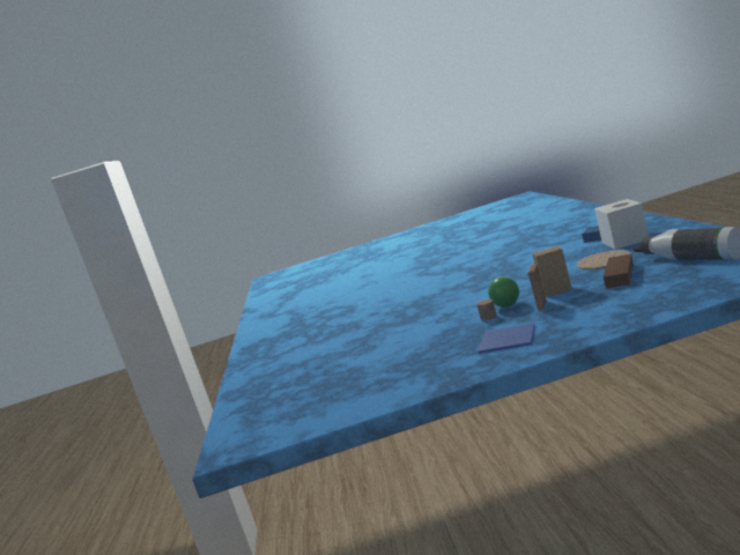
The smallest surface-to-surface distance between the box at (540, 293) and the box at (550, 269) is 1.9 cm.
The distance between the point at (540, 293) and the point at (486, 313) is 9.1 cm.
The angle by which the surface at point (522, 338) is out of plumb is 89°.
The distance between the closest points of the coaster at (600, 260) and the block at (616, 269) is 1.2 cm.
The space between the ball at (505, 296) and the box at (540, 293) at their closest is 3.1 cm.
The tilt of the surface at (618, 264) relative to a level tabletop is 0°.
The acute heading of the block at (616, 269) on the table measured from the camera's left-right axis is 66°.
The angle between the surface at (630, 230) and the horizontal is 90°.
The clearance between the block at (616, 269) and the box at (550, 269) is 5.4 cm.
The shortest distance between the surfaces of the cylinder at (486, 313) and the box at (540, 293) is 6.6 cm.
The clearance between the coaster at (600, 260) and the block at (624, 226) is 2.2 cm.
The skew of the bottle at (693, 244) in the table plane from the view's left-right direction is 55°.
